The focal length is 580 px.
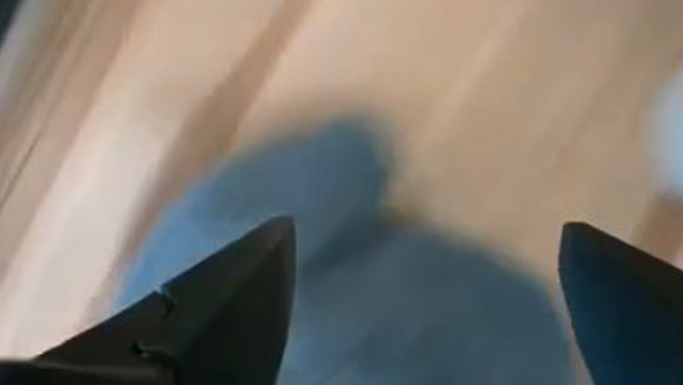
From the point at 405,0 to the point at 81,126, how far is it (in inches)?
5.97

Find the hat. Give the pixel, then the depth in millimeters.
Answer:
[385, 308], 287 millimeters

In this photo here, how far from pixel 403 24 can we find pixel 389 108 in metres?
0.040

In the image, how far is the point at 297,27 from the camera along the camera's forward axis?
256 millimetres

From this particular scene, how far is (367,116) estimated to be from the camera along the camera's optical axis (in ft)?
0.907

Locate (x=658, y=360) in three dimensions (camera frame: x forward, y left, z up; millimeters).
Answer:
(75, -42, -22)

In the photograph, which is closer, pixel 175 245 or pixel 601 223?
pixel 175 245

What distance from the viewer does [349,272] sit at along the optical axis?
28.3cm

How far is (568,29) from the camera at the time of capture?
11.01 inches

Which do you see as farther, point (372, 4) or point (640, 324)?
point (372, 4)

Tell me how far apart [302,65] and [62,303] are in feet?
0.512

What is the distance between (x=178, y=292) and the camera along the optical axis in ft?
0.254

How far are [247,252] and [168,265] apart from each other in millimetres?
182

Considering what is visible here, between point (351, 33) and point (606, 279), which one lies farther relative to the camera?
point (351, 33)

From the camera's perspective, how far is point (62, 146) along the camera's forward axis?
257 millimetres

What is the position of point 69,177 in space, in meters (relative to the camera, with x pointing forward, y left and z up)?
(0.262, 0.117, 0.007)

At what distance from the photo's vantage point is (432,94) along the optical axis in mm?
279

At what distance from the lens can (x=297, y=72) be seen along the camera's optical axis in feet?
0.863
